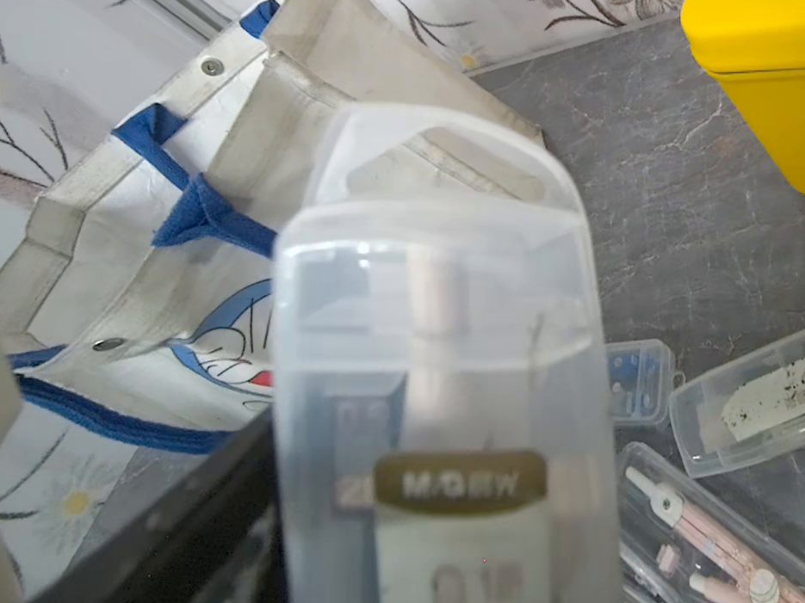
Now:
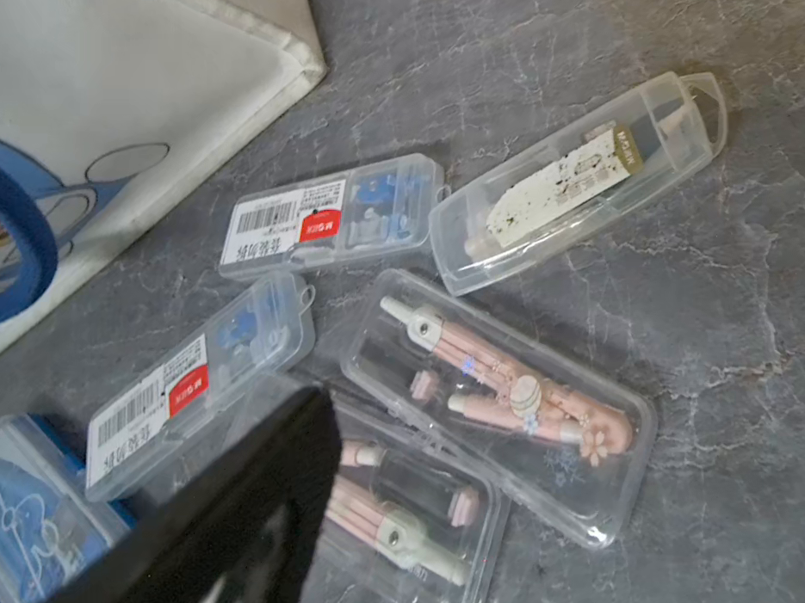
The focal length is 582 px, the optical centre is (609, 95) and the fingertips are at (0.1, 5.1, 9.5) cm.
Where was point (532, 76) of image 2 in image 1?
[752, 280]
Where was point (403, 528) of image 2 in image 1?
out of view
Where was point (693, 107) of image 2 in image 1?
out of view
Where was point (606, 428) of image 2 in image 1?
out of view
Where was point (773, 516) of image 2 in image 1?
out of view
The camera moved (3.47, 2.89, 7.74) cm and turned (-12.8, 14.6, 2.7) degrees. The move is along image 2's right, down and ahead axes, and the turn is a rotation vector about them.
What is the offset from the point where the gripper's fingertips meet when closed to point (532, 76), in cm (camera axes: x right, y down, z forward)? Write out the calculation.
Same point in image 1: (752, 280)
Lens distortion: small
Corrected for the turn = (752, 280) rotated by (12.8, -14.6, -2.7) degrees = (603, 137)
Shift in x = 603 - 532 = 71 px
Pixels from centre = 603 - 609 = -6 px
Depth = (focal length · move right - pixels from centre · move ahead) / shift = (582 · 3.47 - (-6) · 7.74) / 71 = (2019.54 - (-46.44)) / 71 = 2065.98 / 71 = 29.1 cm
Right of the camera = (x - centre x) · depth / focal length = (532 - 609) · 29.1 / 582 = -3.9 cm
Down from the camera = (y - centre y) · depth / focal length = (76 - 95) · 29.1 / 582 = -0.9 cm
From the fingertips = (right, down, depth) - fingertips = (-3.9, -0.9, 29.1) - (0.1, 5.1, 9.5) = (-4.0, -6.0, 19.6) cm
Is that point where the fingertips would close? no
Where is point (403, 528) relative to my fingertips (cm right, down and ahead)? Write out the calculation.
Same point in image 1: out of view, so can't triangulate
Depth ≈ 22.1 cm
Right of the camera ≈ -7.8 cm
Down from the camera ≈ 15.4 cm
From the fingertips = (right, down, depth) - fingertips = (-7.8, 15.4, 22.1) - (0.1, 5.1, 9.5) = (-7.9, 10.3, 12.6) cm
Is that point where the fingertips would close? no
